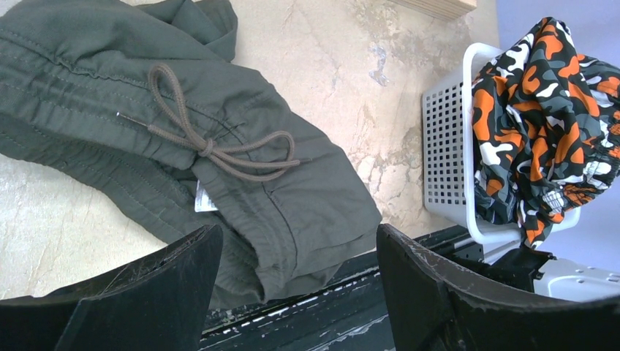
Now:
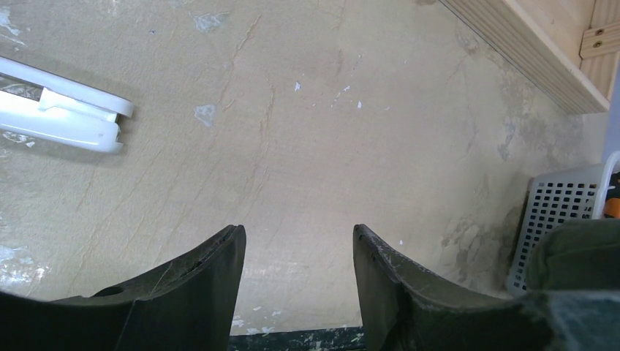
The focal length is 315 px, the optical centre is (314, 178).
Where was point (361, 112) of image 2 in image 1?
hidden
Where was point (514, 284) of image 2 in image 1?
[428, 201]
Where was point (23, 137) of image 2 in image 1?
out of view
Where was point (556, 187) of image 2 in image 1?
[438, 96]
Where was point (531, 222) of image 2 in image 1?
[428, 137]
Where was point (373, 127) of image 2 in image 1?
hidden
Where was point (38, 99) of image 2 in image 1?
out of view
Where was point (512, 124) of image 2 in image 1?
[380, 48]
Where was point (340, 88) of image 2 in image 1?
hidden
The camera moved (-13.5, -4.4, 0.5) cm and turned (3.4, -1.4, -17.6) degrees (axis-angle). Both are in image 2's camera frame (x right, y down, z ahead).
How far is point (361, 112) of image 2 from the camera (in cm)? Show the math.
In image 1: hidden, so can't triangulate
Estimated depth ≈ 31.9 cm
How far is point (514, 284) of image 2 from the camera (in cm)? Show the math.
In image 1: (428, 201)
Lens distortion: small
With the camera's turn undone = (428, 201) rotated by (-3.4, 1.4, 17.6) degrees = (422, 255)
Parallax in x = 422 − 514 = -92 px
Pixels from centre = 422 − 314 = 108 px
Depth = (focal length × move right − pixels from centre × move ahead) / parallax = (315 × (-13.5) − 108 × 0.5) / (-92) = (-4252.5 − 54) / (-92) = -4306.5 / (-92) = 46.8 cm
